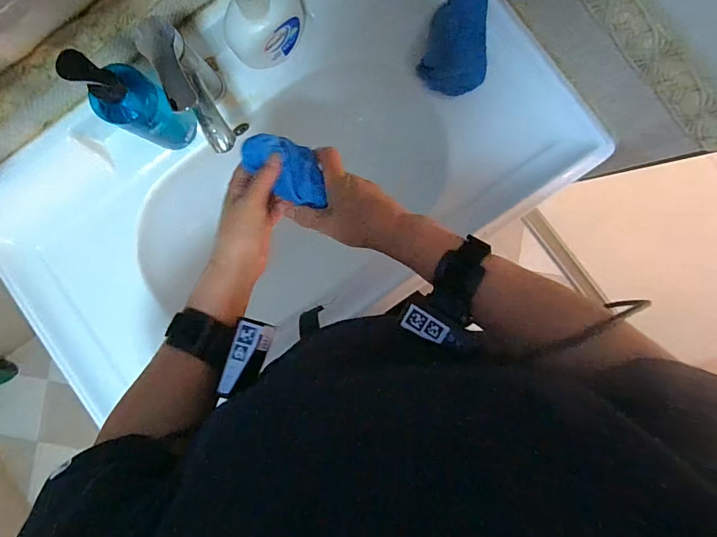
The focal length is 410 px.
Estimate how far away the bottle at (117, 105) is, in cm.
44.8
